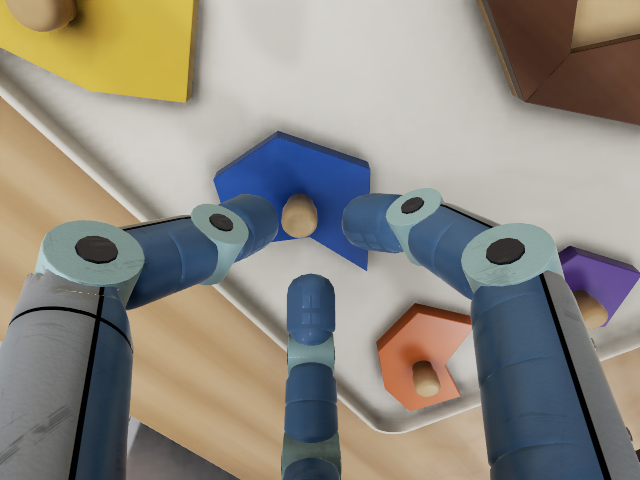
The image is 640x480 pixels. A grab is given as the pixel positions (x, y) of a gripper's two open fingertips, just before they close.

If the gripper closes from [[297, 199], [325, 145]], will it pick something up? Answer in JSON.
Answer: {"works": false, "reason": "finger_hits_object"}

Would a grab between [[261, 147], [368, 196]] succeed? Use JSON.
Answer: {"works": false, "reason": "misses"}

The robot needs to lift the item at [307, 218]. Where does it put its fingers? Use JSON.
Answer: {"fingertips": [[257, 203], [340, 211]]}

